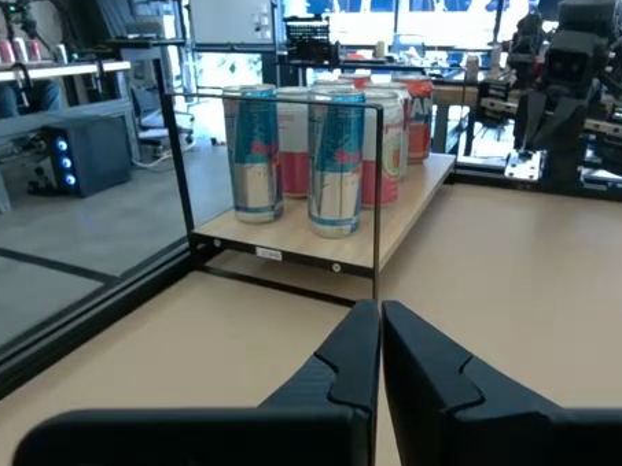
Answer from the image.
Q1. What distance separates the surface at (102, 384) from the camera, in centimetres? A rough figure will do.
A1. Close to 34cm.

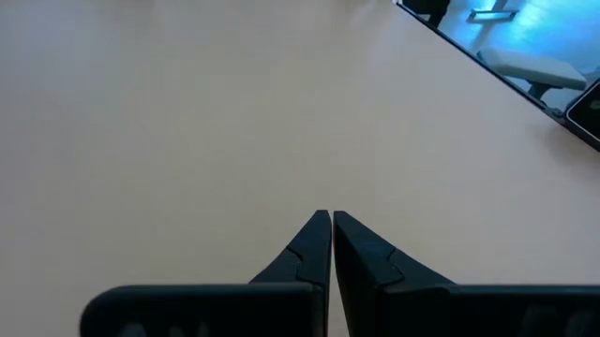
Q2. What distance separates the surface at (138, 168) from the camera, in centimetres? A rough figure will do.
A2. Close to 18cm.

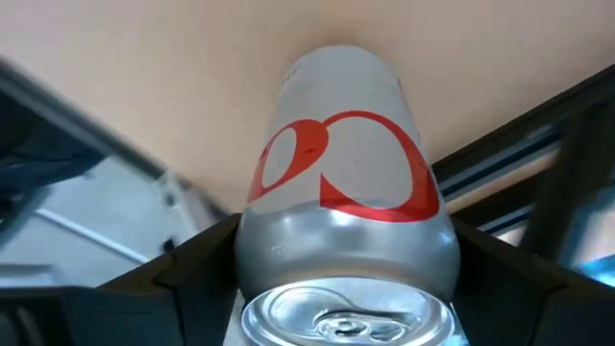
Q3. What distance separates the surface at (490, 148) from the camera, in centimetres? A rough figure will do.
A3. Close to 14cm.

